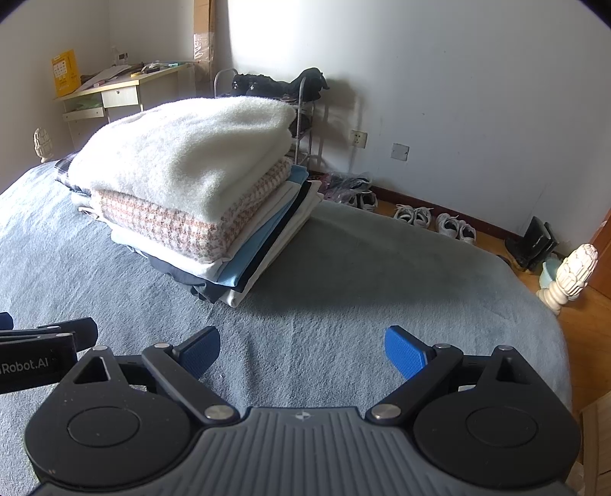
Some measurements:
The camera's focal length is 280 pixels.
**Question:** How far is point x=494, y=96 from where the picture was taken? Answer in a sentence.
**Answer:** In this image, the depth of point x=494, y=96 is roughly 1001 millimeters.

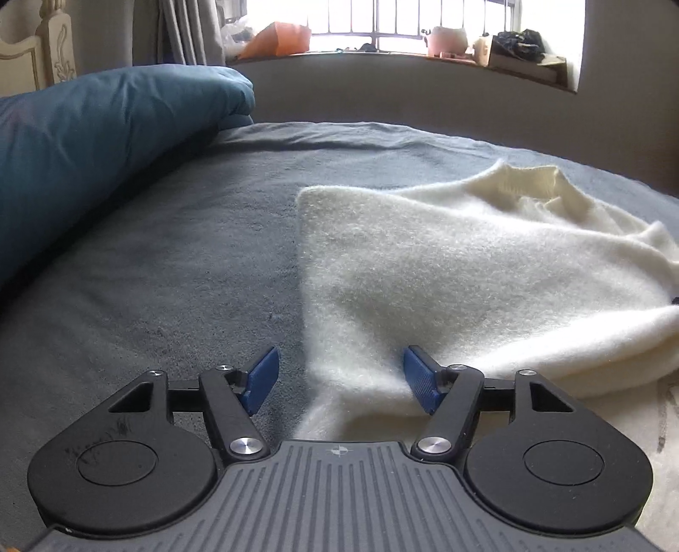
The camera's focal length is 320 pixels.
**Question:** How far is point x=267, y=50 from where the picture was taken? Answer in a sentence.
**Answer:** In this image, the depth of point x=267, y=50 is roughly 1012 millimeters.

